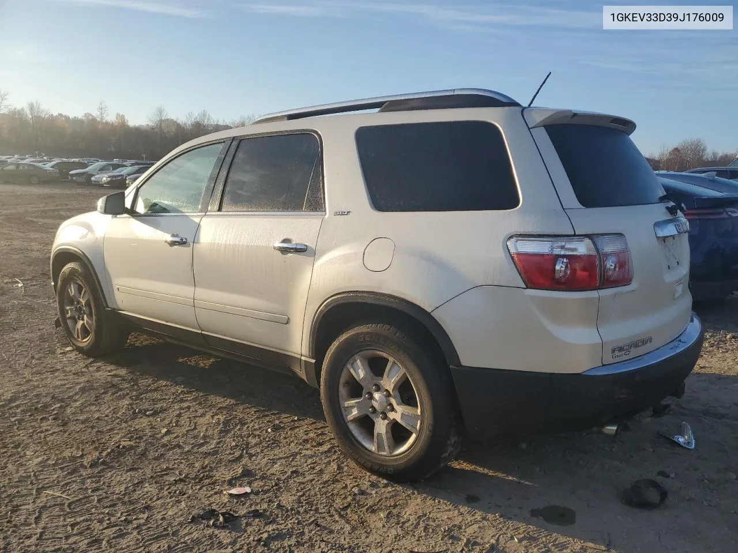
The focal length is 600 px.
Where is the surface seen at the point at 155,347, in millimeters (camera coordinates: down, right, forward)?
(653, -1955, 5516)

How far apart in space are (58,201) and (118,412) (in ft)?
77.9

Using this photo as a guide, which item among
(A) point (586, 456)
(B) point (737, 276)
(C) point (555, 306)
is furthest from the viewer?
(B) point (737, 276)

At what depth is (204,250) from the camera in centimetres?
393

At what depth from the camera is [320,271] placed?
3271 mm

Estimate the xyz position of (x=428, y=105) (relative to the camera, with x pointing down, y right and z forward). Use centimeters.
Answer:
(-92, 32, 322)

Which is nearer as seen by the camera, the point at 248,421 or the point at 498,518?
the point at 498,518

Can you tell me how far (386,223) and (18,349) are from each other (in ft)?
13.0

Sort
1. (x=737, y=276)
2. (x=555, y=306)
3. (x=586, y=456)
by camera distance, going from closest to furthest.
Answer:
1. (x=555, y=306)
2. (x=586, y=456)
3. (x=737, y=276)

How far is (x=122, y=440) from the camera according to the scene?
3.62 metres

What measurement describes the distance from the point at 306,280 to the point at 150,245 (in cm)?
162

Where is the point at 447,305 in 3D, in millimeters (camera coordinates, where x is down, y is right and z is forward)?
(132, 361, 2781)

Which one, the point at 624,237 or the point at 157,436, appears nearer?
the point at 624,237

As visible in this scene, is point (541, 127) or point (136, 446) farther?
point (136, 446)

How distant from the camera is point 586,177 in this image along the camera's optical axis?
2.89m

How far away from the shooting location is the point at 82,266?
16.6 feet

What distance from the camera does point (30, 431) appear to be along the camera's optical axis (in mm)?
3717

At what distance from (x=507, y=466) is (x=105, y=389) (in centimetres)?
292

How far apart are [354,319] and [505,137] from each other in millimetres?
1235

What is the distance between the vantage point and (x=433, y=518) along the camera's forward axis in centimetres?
286

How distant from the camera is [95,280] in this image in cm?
490

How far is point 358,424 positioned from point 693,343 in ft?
5.99

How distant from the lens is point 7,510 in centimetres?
288
